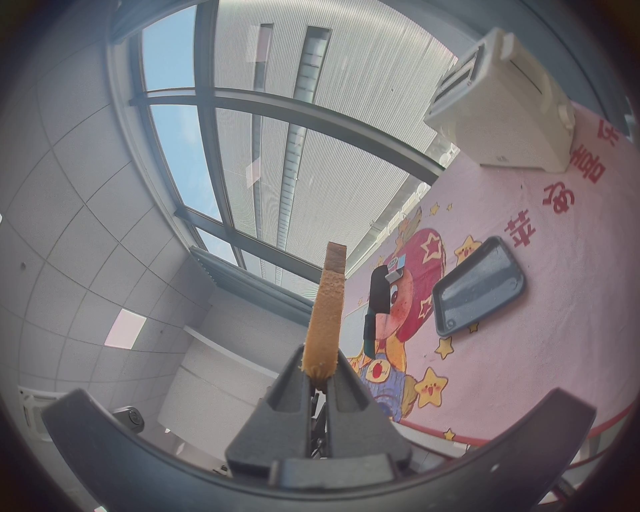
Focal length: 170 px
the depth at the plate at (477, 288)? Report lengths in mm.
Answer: Looks like 202 mm.
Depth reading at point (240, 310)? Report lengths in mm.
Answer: About 3466 mm.
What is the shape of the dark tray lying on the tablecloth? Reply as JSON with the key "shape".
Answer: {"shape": "rounded rectangle"}
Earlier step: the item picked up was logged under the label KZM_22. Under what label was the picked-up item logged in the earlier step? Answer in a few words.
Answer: KZM_22
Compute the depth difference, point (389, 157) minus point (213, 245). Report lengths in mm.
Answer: Depth difference is -1718 mm.
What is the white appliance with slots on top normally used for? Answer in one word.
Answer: Toasting
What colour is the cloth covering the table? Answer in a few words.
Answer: Light pink
